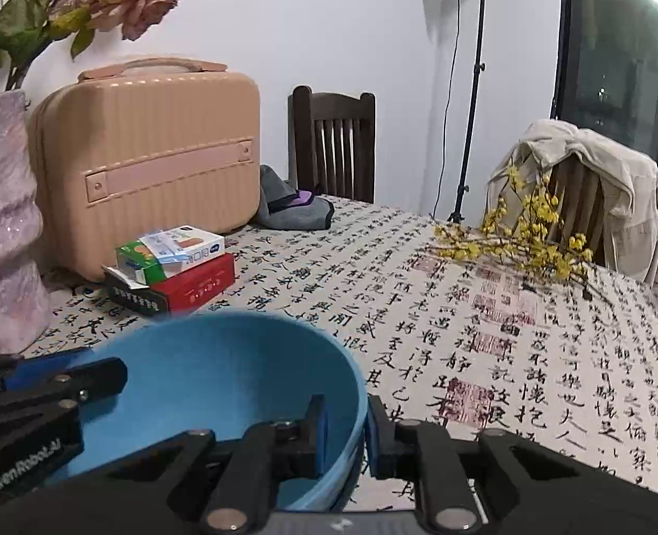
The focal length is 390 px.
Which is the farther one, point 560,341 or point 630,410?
point 560,341

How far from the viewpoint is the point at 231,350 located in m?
0.199

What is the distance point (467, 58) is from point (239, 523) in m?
1.955

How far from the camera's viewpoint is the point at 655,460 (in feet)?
0.698

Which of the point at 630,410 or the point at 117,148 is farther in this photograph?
the point at 117,148

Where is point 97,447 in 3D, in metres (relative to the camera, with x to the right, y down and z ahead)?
(-0.110, 0.080, 0.145)

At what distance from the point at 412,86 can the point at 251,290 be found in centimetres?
149.2

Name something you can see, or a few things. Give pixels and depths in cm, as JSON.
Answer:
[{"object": "pale jacket", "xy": [635, 182], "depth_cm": 94.6}, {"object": "dark wooden chair", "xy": [335, 143], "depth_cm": 110.0}, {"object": "plain white wall", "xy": [342, 12], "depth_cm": 99.8}, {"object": "table", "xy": [525, 353], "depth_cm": 35.5}]

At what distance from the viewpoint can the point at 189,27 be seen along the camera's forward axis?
59.8 centimetres

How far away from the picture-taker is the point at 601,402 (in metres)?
0.285

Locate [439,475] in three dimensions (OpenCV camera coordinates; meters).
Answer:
(0.021, 0.040, 0.066)

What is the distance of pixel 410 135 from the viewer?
1697 mm

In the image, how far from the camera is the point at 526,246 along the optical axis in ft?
1.772

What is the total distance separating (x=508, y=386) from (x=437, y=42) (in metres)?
1.885

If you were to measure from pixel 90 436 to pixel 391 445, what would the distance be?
0.144m

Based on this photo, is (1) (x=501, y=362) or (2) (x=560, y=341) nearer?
(1) (x=501, y=362)

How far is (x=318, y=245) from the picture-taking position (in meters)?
0.575

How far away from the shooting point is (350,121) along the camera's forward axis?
1.149 m
